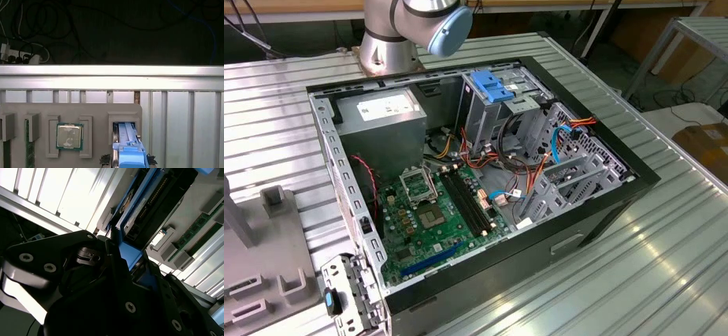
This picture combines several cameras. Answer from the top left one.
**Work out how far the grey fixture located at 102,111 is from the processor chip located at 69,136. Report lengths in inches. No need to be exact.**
The Euclidean distance from the grey fixture located at 102,111 to the processor chip located at 69,136 measures 2 in.

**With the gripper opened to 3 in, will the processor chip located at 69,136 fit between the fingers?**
Yes.

